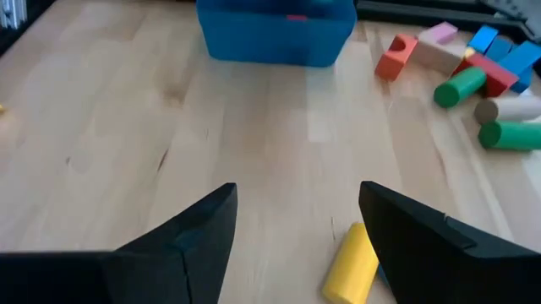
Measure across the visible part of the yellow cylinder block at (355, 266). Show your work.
True size ≈ 3.0 cm
Endpoints: (335, 258), (375, 275)
Size in the image = sqrt((375 - 335)^2 + (275 - 258)^2) = 43 px
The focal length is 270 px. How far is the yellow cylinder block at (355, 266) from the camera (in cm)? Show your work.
Distance = focal length * true size / size in the image = 270 * 3.0 / 43 = 18.8 cm
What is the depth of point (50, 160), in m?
0.259
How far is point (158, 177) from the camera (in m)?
0.256
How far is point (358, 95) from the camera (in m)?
0.338
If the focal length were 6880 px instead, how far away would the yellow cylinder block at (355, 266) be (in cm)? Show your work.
Distance = focal length * true size / size in the image = 6880 * 3.0 / 43 = 480.0 cm
